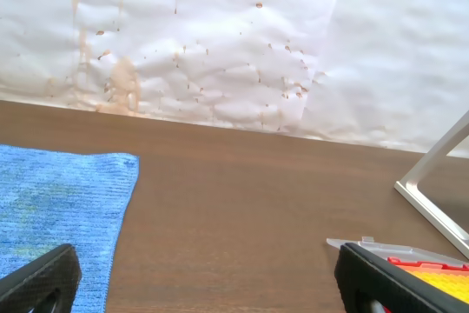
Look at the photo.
Query: Along the gripper's forward direction, how far do the fingertips have left to the tip box @ [427, 271]? (in inches) Leave out the unit.
Result: 5.1
Query: I'm the arm. In my wrist camera, how far is the tip box @ [427, 271] above or below where I'm pointing? (in inches) Leave out the unit. Use signs: + is down.
Result: +5.5
Query: Say whether the cloth @ [16, 216] is less than 6.9in from the pincer tips.
Result: no
Query: Figure out whether the tip box @ [427, 271] lies left or right of the hand.
Result: right
